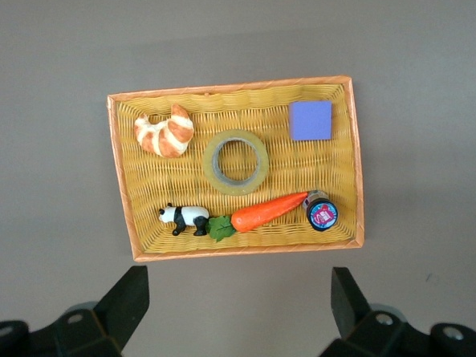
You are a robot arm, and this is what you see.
[request] Suppose a grasp at the current spot misses the tape. Seen from the camera, which side of the tape did the empty grasp land on, left or right?
[reply] right
[request] Measuring sideways from the basket at (154, 180), which edge of the frame, right or left, could a ruler reach only in the longest distance?
[reply] right
